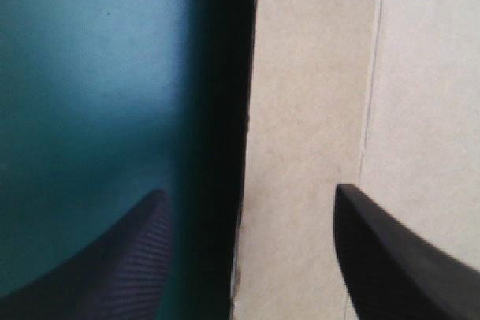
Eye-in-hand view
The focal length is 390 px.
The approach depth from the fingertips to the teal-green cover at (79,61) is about 43 millimeters.
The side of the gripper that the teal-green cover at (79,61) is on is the left.
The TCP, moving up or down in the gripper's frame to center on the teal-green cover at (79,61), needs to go 38 millimeters up.
